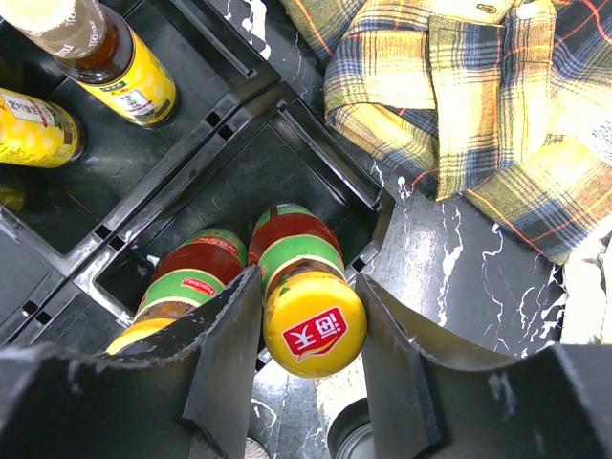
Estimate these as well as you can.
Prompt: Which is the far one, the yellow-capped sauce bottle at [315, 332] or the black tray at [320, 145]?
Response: The black tray.

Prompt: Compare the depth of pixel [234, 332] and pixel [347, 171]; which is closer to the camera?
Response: Pixel [234, 332].

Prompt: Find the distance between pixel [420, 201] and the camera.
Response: 12.4 inches.

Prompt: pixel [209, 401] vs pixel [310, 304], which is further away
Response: Pixel [310, 304].

